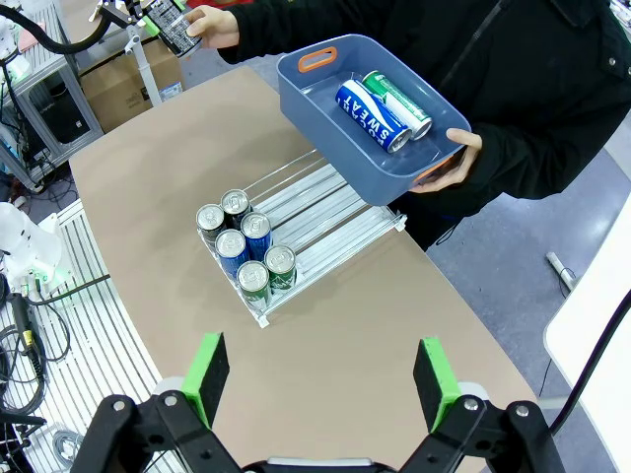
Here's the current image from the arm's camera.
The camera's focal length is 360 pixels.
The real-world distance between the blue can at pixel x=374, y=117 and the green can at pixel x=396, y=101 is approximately 0.052 m.
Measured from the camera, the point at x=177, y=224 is 0.744 m away.
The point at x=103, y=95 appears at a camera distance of 1.584 m.
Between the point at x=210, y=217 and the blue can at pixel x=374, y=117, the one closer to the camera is the blue can at pixel x=374, y=117.
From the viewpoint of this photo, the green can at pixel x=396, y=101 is 0.526 m away.
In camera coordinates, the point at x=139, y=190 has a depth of 0.772 m.
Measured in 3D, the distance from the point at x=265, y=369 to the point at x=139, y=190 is 0.506 m.
